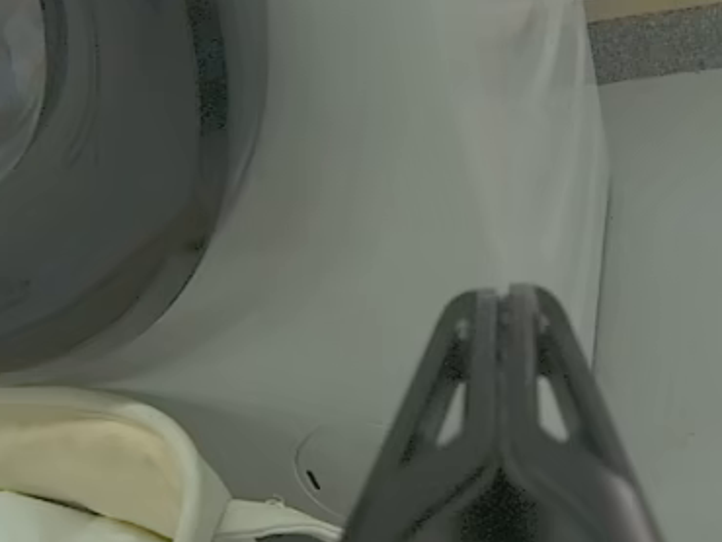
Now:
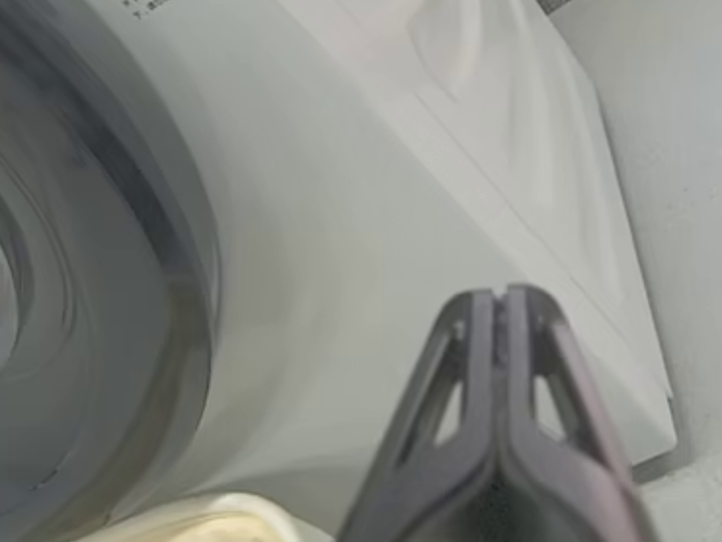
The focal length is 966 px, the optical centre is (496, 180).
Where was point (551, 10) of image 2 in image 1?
[600, 83]
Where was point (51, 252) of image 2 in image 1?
[93, 103]
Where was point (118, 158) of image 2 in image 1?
[209, 45]
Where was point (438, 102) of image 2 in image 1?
[498, 122]
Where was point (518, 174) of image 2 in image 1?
[531, 219]
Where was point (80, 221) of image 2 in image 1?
[140, 86]
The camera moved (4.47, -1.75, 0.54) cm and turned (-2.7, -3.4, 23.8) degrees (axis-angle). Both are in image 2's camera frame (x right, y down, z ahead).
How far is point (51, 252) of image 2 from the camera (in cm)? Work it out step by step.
Match in image 1: (93, 103)
Lens distortion: small
With the camera's turn undone = (93, 103) rotated by (2.7, 3.4, -23.8) degrees = (151, 215)
Disparity in x = 151 − 51 = 100 px
Pixels from centre = 151 − 496 = -345 px
Depth = (focal length × move right − pixels from centre × move ahead) ÷ disparity = (966 × 4.47 − (-345) × 0.54) ÷ 100 = (4318.02 − (-186.3)) ÷ 100 = 4504.32 ÷ 100 = 45.0 cm
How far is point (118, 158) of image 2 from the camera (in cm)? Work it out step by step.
Match in image 1: (209, 45)
Lens distortion: small
With the camera's turn undone = (209, 45) rotated by (2.7, 3.4, -23.8) degrees = (229, 117)
Disparity in x = 229 − 118 = 111 px
Pixels from centre = 229 − 496 = -267 px
Depth = (focal length × move right − pixels from centre × move ahead) ÷ disparity = (966 × 4.47 − (-267) × 0.54) ÷ 111 = (4318.02 − (-144.18)) ÷ 111 = 4462.2 ÷ 111 = 40.2 cm
